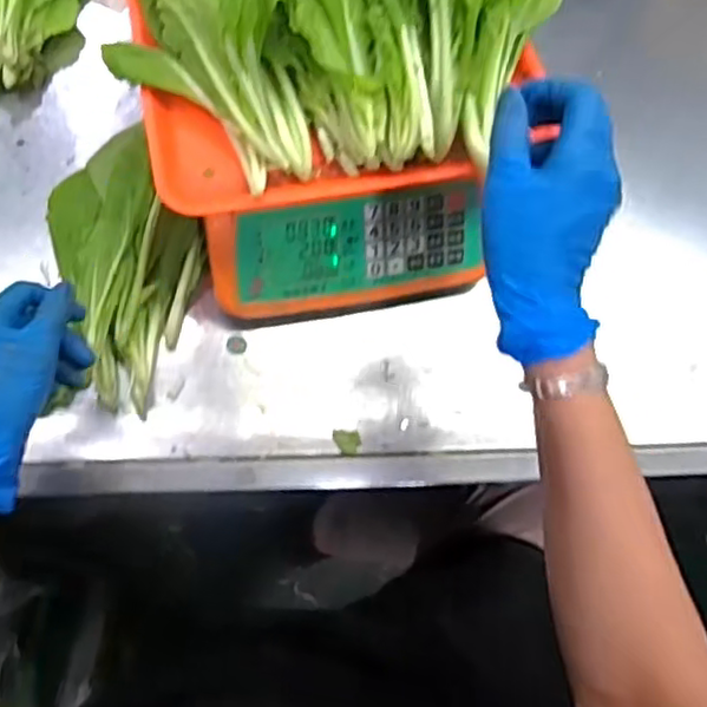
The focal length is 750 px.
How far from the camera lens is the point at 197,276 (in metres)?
0.60

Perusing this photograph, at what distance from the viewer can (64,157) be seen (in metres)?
0.62

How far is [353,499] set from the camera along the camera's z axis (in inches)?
40.18

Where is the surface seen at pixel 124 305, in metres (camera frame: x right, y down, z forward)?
(-0.176, -0.038, 0.556)

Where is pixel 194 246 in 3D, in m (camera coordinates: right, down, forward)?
(-0.131, -0.089, 0.597)

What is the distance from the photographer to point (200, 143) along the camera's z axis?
0.53m

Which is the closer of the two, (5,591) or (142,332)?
(142,332)

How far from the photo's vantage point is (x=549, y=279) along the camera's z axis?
406mm

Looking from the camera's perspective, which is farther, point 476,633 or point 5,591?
point 5,591

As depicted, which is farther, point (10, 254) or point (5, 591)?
point (5, 591)

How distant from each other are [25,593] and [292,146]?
48.9 cm

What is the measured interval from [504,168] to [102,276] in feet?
1.04

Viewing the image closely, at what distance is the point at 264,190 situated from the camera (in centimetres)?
50.9

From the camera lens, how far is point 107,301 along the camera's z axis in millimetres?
555

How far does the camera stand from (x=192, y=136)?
0.52 metres

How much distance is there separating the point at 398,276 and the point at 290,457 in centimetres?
16.4

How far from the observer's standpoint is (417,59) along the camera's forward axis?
500mm

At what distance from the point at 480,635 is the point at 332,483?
0.524ft

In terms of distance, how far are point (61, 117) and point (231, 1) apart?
0.790ft

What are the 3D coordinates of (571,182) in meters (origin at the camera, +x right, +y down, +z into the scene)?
(0.108, -0.089, 0.395)

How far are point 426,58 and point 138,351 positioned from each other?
0.30 m
